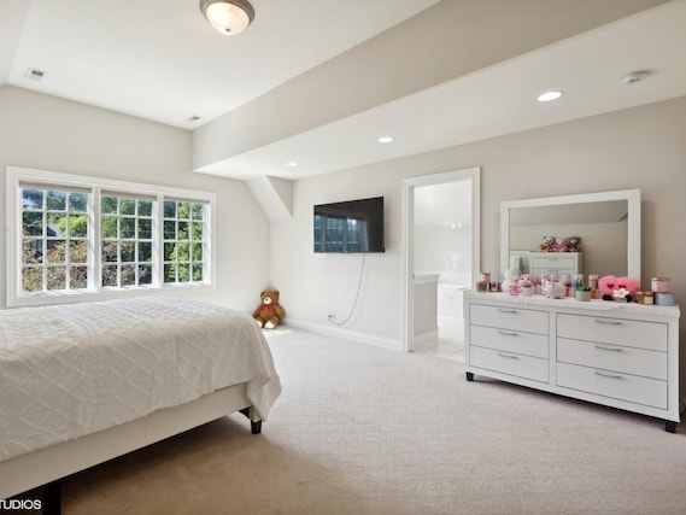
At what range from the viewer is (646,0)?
5.44 ft

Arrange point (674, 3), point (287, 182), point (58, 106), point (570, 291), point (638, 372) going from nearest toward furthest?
1. point (674, 3)
2. point (638, 372)
3. point (570, 291)
4. point (58, 106)
5. point (287, 182)

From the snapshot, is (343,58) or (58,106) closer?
(343,58)

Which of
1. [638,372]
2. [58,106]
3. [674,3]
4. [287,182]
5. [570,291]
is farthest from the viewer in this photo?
[287,182]

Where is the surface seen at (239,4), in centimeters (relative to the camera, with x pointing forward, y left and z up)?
(212, 64, 156)

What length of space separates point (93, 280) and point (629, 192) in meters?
5.19

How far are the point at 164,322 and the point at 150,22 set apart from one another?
2070 mm

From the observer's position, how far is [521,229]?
3275 millimetres

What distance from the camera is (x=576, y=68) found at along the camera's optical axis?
2.14 metres

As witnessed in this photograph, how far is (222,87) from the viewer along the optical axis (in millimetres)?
3326

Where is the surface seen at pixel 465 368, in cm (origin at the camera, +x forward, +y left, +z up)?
(323, -111, -101)

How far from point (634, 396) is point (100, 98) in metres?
5.34

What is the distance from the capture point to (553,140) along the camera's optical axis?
3.12m

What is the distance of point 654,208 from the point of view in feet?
8.94

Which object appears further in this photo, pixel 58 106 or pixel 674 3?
pixel 58 106

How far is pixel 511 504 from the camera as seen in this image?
1.64 metres

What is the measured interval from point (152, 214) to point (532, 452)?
4527 millimetres

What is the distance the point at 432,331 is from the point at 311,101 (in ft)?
10.6

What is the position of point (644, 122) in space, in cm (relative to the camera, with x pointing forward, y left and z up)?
(275, -227, 102)

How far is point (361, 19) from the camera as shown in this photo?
2384 mm

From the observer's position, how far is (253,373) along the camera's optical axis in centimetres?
217

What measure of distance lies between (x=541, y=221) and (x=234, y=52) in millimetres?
2969
